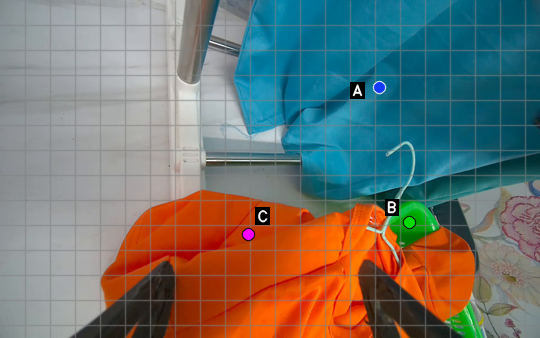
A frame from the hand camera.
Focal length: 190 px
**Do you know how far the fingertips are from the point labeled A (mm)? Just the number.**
268

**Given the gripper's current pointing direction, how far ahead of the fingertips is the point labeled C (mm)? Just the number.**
39

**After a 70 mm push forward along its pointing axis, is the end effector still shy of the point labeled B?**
yep

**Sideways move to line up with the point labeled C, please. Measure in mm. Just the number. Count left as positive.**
14

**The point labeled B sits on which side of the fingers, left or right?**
right

